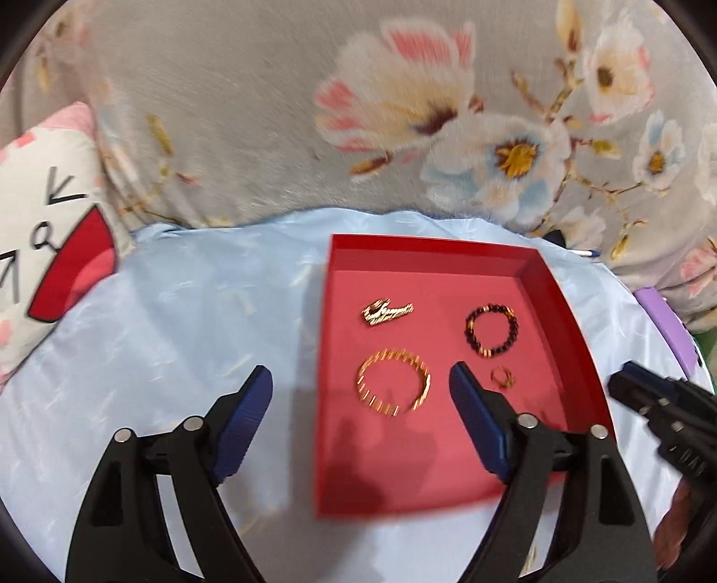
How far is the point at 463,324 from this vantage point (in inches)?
10.31

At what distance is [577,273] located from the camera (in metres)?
0.323

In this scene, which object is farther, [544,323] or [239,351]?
[544,323]

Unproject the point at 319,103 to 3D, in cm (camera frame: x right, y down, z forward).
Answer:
(-4.4, -21.1, 25.7)

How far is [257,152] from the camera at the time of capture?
301 millimetres

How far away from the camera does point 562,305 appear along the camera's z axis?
0.755 ft

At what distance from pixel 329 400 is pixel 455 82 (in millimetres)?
342

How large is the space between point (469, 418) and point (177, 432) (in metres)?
0.100

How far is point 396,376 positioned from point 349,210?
0.817 feet

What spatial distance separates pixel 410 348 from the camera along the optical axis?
242 mm

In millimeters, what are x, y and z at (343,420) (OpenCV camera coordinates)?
(-12, 99, 194)

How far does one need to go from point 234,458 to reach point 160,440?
26 millimetres

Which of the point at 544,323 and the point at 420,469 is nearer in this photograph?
the point at 420,469

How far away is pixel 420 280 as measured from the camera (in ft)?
0.972

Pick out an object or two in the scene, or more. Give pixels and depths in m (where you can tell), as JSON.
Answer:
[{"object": "red tray", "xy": [570, 324], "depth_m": 0.216}, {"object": "cartoon-face pillow", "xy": [40, 215]}, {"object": "pale blue cloth", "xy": [180, 324], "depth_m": 0.238}]

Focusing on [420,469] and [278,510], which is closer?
[278,510]

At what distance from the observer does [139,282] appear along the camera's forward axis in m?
0.260

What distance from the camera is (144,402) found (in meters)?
0.178
